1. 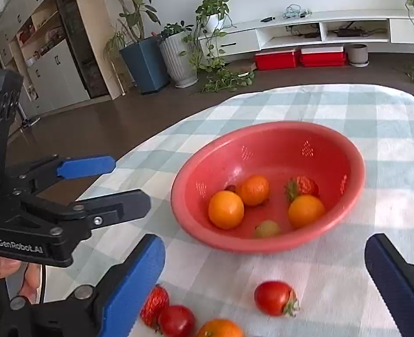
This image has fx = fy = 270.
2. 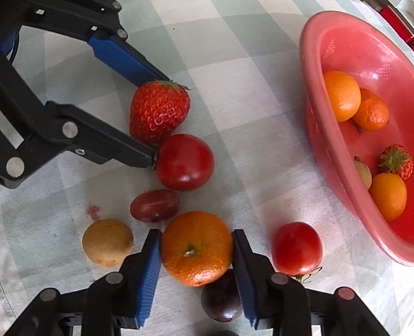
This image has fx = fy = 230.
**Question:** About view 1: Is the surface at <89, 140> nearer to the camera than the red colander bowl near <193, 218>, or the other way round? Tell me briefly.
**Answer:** The nearer one is the red colander bowl near <193, 218>.

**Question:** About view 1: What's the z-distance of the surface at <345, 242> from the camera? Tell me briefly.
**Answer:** The depth is 0.218 m.

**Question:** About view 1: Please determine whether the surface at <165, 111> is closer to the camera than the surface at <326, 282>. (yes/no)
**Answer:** No

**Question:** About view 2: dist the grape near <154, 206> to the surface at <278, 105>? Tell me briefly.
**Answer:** About 0.114 m.

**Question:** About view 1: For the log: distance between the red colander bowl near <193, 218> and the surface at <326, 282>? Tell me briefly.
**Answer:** About 0.129 m.

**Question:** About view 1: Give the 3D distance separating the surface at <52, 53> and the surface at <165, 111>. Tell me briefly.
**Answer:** Estimated: 2.400 m.

